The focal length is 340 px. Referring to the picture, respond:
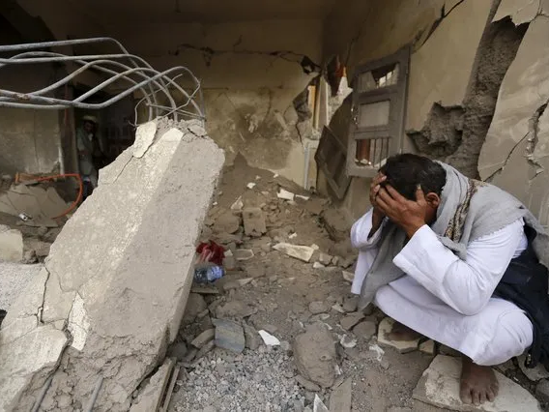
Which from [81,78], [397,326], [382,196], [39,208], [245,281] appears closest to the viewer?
[382,196]

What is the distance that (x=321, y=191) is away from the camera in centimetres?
534

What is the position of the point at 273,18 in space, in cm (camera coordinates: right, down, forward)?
(-3, -306, 551)

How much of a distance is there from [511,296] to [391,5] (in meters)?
2.67

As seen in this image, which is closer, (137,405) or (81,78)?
(137,405)

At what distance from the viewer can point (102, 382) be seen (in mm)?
1344

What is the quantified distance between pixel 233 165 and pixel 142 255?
4.23 metres

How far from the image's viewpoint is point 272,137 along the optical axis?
5.75 meters

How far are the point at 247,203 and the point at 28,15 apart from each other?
3621 millimetres

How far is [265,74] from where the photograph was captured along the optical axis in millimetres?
5654

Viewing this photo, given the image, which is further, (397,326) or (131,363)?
(397,326)

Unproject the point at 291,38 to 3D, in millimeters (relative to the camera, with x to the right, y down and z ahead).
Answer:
(274, -2761, 5560)

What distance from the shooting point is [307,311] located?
7.45 feet

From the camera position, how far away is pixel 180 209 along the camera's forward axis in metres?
1.65

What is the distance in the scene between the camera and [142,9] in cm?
507

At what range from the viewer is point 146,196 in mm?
1619

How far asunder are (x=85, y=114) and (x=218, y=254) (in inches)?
171

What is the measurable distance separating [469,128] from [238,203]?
10.2 feet

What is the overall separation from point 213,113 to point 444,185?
4775 millimetres

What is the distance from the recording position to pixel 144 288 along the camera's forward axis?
1.45 meters

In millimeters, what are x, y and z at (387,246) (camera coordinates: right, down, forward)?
(651, 232, 1972)

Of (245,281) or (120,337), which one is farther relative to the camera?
(245,281)

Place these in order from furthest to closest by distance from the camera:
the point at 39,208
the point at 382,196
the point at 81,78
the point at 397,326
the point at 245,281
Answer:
the point at 81,78 → the point at 39,208 → the point at 245,281 → the point at 397,326 → the point at 382,196
